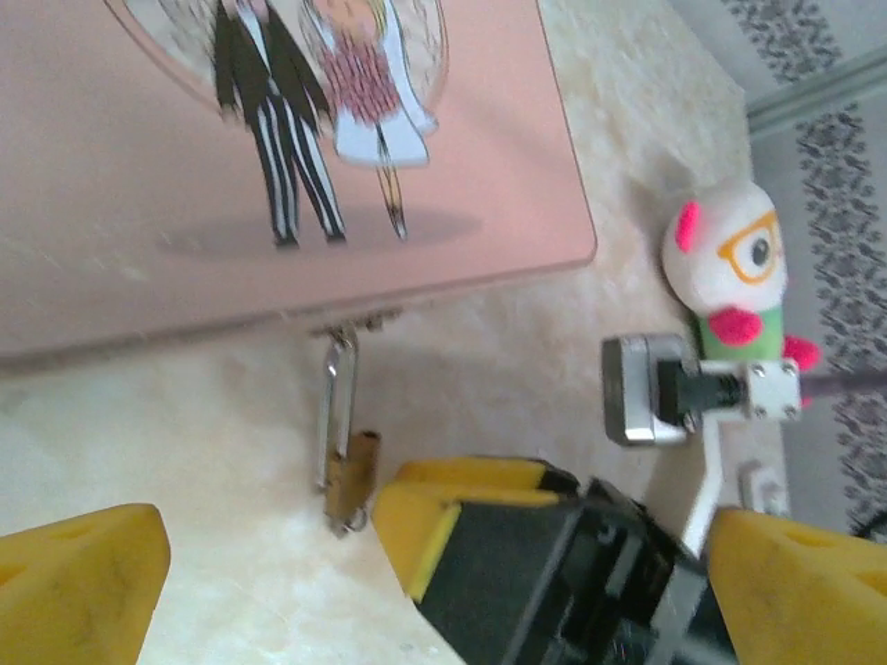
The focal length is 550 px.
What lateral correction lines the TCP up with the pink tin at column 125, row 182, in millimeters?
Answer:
66 millimeters left
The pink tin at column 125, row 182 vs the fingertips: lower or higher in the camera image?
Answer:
higher
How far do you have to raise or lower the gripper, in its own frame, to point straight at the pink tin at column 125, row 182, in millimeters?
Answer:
51 millimeters up
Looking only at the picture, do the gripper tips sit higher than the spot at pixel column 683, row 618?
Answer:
yes
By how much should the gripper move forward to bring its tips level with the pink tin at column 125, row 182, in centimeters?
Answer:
~4.6 centimeters
